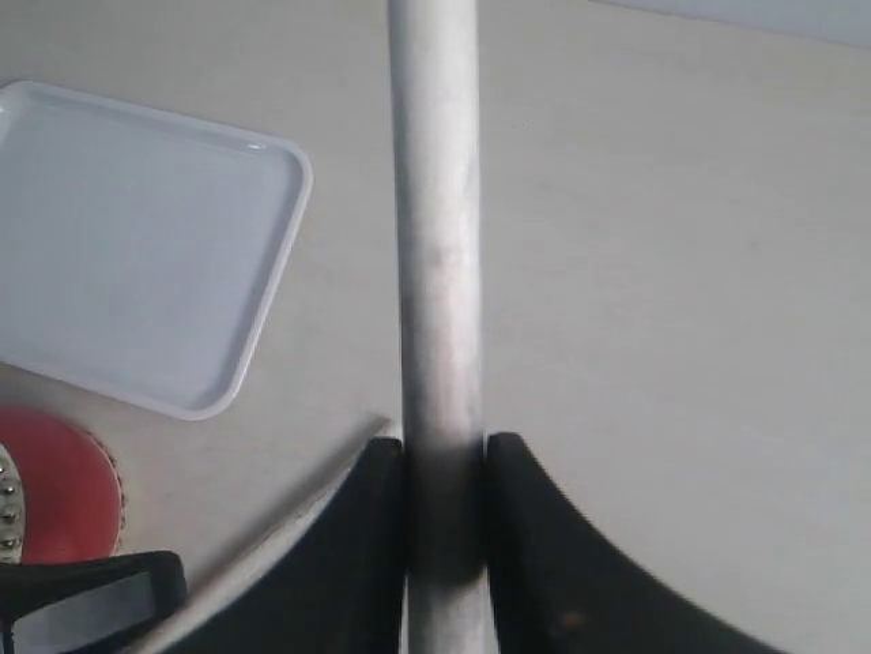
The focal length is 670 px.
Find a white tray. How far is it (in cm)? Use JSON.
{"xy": [150, 221], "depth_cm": 46.9}
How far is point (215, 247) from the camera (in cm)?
45.8
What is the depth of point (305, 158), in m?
0.460
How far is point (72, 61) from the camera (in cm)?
51.2
